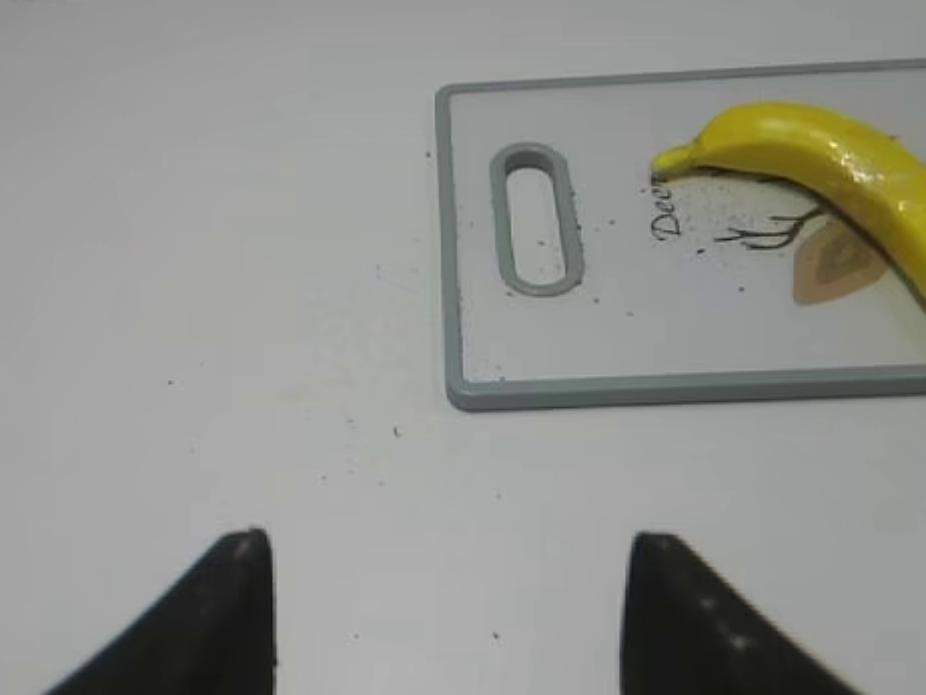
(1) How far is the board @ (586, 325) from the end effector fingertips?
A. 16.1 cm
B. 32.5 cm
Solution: B.
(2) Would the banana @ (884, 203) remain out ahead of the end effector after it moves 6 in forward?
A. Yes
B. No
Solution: A.
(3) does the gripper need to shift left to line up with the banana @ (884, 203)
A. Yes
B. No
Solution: B.
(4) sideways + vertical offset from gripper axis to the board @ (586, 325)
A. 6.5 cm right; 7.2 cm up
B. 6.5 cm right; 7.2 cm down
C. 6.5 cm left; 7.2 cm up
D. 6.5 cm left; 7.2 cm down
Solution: B.
